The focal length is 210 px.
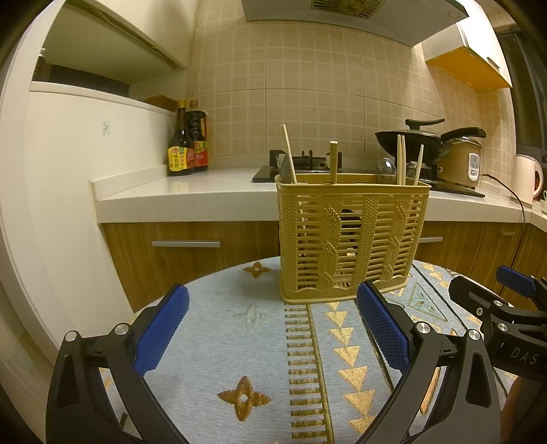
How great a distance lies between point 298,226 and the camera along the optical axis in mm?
208

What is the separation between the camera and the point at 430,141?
1.541 ft

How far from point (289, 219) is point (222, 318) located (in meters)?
0.136

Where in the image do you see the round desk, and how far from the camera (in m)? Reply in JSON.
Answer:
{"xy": [212, 328], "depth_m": 0.206}

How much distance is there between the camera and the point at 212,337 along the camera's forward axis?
194 mm

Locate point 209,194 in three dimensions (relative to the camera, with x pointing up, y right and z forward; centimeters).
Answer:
(5.1, -10.2, 32.4)

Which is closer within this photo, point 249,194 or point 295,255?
point 295,255

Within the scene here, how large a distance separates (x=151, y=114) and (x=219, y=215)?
1.596 ft

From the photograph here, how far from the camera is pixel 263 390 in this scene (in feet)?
0.452

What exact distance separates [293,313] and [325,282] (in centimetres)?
5.1

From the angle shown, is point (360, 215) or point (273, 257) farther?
point (273, 257)

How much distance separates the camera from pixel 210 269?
38.6cm

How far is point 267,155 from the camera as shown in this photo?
33.77 inches

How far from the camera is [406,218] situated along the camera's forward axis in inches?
8.11

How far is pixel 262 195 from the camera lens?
0.325 meters

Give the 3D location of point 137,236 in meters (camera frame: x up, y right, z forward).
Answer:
(-0.019, -0.274, 0.362)

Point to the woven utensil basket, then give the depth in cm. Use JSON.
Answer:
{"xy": [352, 239], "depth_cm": 21.1}

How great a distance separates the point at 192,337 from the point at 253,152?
79.2 centimetres
